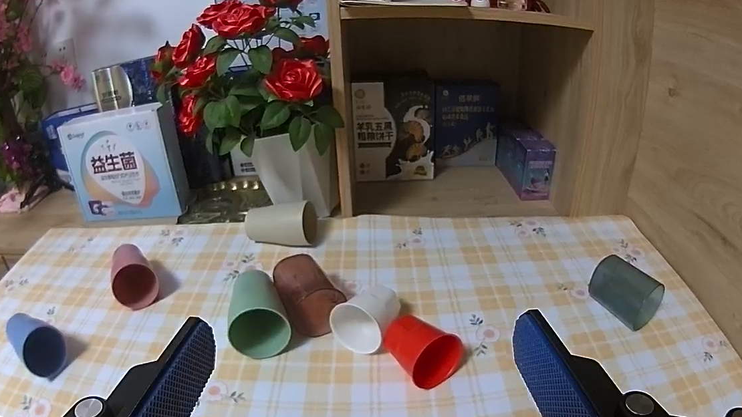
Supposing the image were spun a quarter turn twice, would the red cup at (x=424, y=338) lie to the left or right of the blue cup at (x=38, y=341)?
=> left
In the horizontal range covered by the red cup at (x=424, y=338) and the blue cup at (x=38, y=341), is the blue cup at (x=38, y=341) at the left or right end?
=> left
